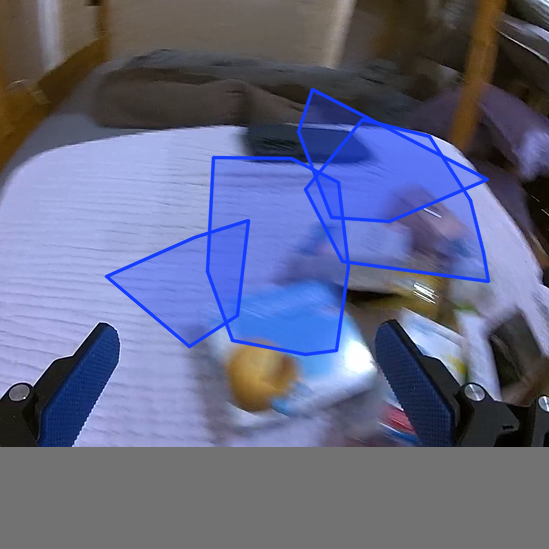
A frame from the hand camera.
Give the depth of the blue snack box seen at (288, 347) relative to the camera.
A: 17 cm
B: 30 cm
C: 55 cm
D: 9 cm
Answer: A
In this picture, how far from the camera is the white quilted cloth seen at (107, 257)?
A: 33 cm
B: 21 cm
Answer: B
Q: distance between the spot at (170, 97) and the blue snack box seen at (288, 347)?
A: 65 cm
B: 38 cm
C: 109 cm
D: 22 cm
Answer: C
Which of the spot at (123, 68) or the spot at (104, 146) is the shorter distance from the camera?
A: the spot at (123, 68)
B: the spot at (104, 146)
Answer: B
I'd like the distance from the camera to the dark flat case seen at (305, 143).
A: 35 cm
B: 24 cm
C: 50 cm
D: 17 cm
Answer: A
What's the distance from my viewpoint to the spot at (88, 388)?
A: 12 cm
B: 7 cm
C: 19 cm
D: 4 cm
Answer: B
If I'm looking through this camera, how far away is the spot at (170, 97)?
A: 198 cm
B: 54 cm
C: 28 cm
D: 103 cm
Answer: D
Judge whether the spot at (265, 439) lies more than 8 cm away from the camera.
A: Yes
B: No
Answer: A
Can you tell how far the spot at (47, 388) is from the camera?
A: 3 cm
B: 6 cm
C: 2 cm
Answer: B
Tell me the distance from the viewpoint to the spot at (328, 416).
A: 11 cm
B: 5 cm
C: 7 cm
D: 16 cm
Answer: D
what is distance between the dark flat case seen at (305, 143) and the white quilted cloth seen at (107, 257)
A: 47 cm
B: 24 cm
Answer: B
